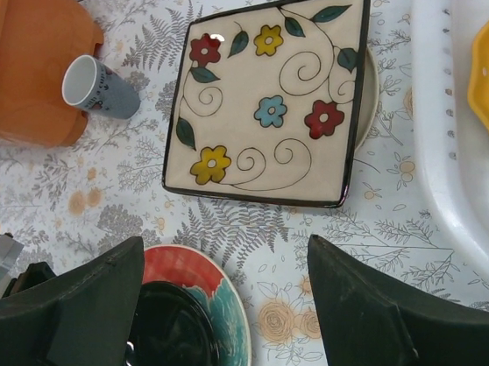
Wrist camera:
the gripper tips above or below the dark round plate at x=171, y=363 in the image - above
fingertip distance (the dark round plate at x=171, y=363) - 291mm
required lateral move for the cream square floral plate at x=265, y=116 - right
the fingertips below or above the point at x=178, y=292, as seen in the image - above
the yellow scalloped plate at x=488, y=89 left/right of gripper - right
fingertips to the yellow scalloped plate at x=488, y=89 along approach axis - 170mm
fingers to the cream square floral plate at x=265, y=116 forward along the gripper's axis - 215mm
